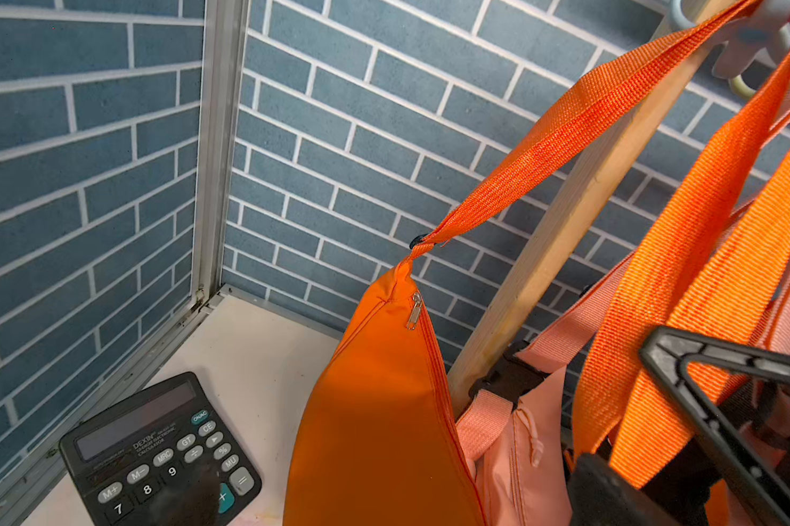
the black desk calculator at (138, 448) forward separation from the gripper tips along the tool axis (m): 0.163
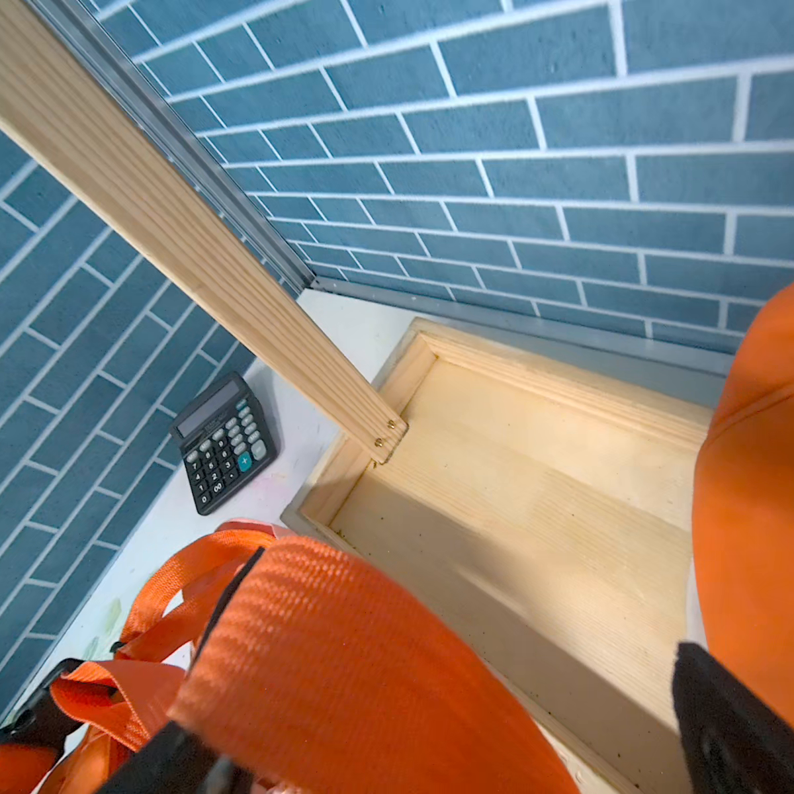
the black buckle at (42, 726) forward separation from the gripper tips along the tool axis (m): 0.106
